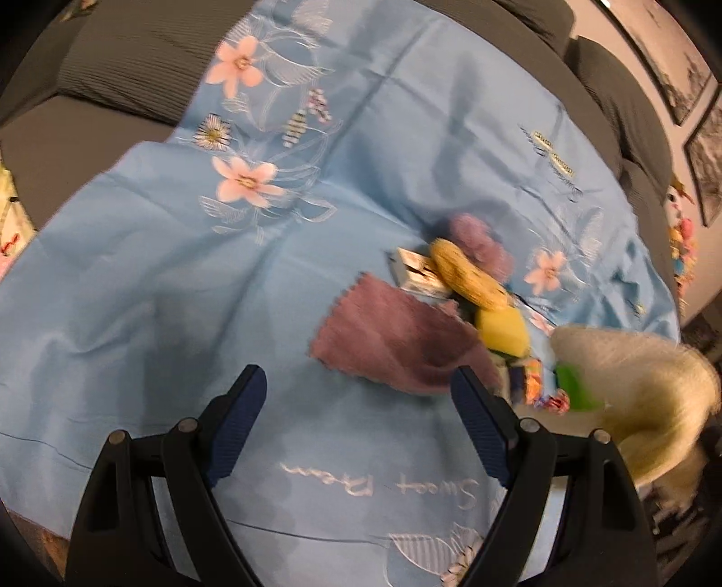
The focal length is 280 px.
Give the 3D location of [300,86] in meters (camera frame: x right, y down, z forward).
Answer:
(-0.080, -0.274, 0.281)

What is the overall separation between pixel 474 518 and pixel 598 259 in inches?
19.02

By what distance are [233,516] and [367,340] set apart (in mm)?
175

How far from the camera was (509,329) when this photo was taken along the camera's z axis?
28.7 centimetres

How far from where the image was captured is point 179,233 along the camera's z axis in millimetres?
203

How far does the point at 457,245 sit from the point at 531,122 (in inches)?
9.22

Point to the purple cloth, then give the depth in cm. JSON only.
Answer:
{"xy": [393, 334], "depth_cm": 25.5}

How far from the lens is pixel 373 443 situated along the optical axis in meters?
0.18

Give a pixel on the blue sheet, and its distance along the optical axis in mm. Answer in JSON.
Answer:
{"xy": [136, 280], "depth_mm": 156}

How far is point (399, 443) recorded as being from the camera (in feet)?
0.63

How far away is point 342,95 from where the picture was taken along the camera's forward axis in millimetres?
292

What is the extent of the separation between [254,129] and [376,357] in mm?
329

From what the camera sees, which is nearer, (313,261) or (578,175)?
(313,261)

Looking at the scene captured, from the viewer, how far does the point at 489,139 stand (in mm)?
308

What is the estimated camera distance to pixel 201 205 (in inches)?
9.75

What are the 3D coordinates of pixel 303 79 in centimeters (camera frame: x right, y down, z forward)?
(-7.5, -28.2, 27.6)

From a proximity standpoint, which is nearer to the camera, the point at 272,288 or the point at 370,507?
the point at 370,507

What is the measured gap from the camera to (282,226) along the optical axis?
26.2 centimetres

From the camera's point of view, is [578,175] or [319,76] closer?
[319,76]
